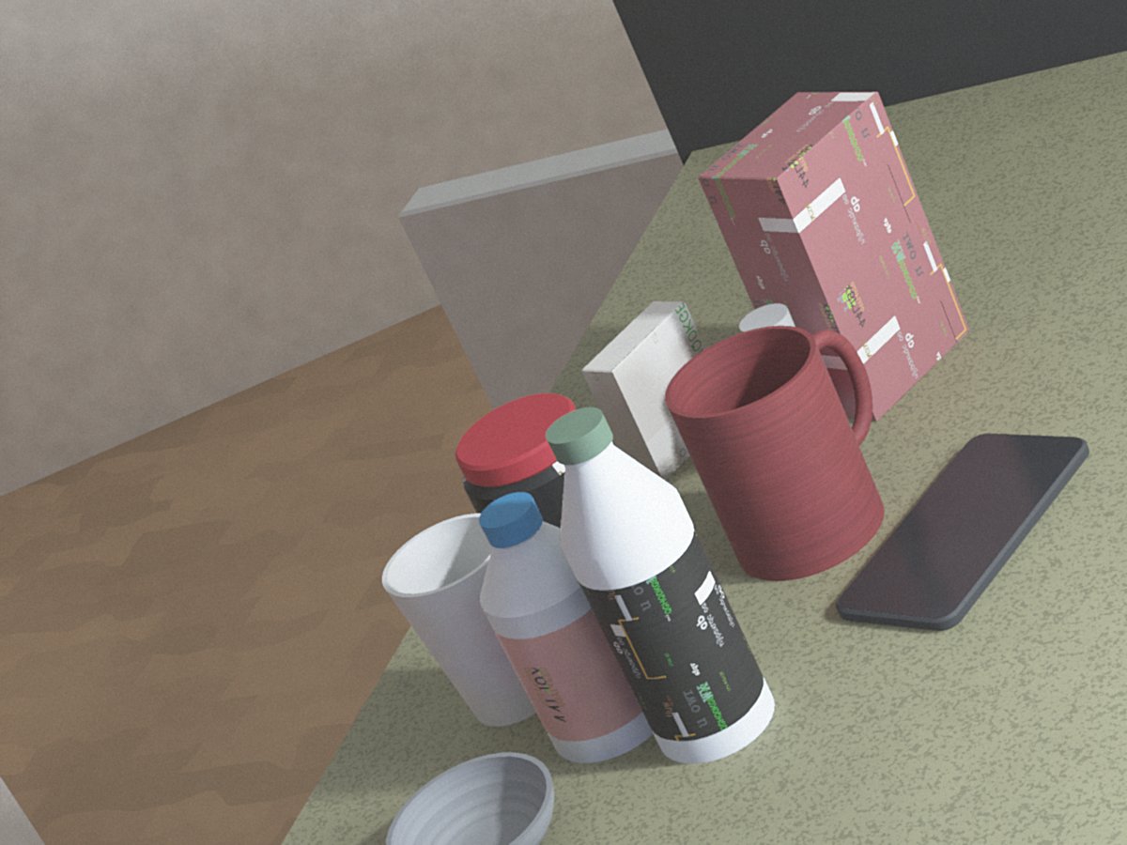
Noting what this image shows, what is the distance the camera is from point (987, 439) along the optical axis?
137.7 cm

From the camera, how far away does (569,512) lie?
1195 mm

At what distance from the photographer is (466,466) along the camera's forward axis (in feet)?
4.572

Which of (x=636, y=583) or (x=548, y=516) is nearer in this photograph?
(x=636, y=583)

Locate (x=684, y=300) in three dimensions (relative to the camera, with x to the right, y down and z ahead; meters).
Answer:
(0.084, -0.085, 1.706)

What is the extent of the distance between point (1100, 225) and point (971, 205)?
0.120m

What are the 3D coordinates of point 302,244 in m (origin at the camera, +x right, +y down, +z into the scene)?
(-0.419, -0.286, 3.950)

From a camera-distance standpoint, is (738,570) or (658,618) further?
(738,570)

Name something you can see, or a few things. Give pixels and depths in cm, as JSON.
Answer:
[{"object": "cup", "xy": [457, 616], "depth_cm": 130.1}]

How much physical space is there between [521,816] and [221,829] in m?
1.756

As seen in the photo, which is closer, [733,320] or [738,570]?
[738,570]

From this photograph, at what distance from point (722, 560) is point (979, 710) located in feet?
0.803

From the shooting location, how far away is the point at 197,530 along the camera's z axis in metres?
3.674

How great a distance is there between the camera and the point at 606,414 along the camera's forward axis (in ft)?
4.905

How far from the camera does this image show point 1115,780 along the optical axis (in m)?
1.106

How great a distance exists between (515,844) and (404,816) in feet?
0.280

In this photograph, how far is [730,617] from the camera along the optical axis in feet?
4.033

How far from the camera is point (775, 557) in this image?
1.347 metres
